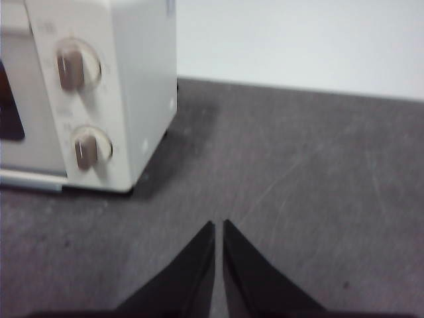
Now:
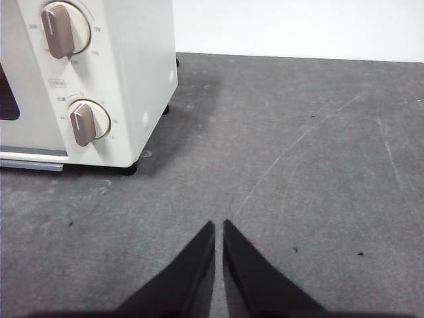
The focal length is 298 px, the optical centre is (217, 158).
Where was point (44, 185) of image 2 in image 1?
[42, 204]
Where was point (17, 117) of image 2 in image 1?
[22, 139]
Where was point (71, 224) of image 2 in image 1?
[67, 244]
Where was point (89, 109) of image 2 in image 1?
[93, 136]
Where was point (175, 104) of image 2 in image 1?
[173, 129]
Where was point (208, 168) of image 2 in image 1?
[202, 194]
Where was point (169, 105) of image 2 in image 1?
[167, 131]
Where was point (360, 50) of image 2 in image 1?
[352, 84]
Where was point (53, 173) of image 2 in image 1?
[52, 192]
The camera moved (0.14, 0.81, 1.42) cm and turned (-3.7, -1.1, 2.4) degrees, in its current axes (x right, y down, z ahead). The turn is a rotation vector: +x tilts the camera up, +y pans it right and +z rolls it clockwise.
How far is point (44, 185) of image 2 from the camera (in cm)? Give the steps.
Match in image 1: (42, 204)
Lens distortion: small
With the camera's turn undone = (42, 204) rotated by (3.7, 1.1, -2.4) degrees = (53, 191)
Disparity in x = 53 − 44 = 9 px, too small to triangulate
Depth by eye ≈ 30.6 cm
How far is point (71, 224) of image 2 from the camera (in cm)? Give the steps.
Match in image 1: (67, 244)
Lens distortion: small
With the camera's turn undone = (67, 244) rotated by (3.7, 1.1, -2.4) degrees = (80, 229)
Disparity in x = 80 − 71 = 9 px, too small to triangulate
Depth by eye ≈ 26.4 cm
